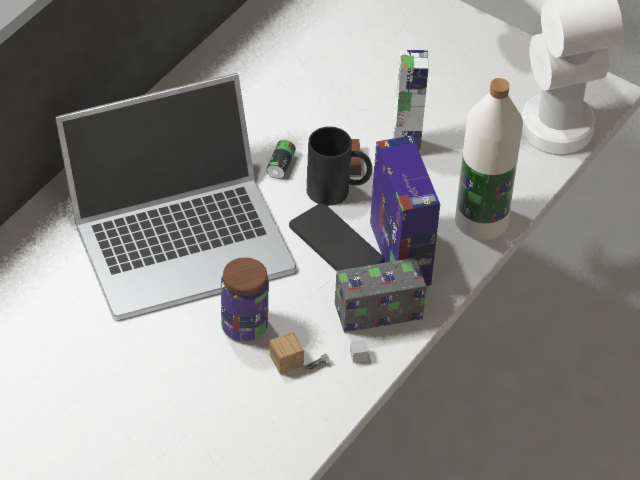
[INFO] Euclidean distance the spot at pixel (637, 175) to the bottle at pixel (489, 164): 143 centimeters.
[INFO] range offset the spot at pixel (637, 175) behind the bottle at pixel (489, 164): 136 centimeters.
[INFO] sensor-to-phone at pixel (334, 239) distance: 344 centimeters.
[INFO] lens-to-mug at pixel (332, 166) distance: 343 centimeters.
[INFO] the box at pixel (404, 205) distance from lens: 325 centimeters.
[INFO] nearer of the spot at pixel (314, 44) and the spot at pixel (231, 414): The spot at pixel (231, 414).
